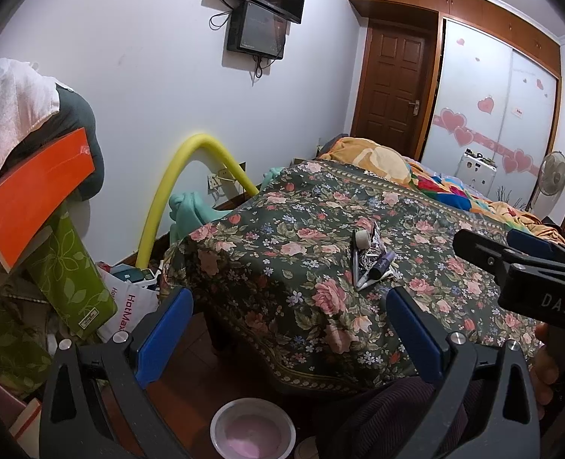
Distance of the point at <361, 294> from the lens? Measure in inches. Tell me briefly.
The point at <361, 294> has a depth from the camera of 15.0 inches.
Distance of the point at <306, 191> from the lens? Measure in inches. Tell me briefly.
The point at <306, 191> has a depth from the camera of 25.5 inches.
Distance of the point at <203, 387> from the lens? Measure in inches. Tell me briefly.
The point at <203, 387> has a depth from the camera of 22.6 inches.
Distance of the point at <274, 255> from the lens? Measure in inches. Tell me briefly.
The point at <274, 255> has a depth from the camera of 15.5 inches.
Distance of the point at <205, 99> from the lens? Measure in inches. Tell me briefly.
The point at <205, 99> has a depth from the camera of 36.2 inches.
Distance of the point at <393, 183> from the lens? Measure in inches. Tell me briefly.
The point at <393, 183> has a depth from the camera of 27.9 inches.
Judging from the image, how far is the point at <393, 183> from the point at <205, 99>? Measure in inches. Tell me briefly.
The distance of the point at <393, 183> from the point at <205, 99> is about 35.4 inches.
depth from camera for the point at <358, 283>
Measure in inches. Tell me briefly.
Looking through the camera, the point at <358, 283> is about 14.7 inches away.
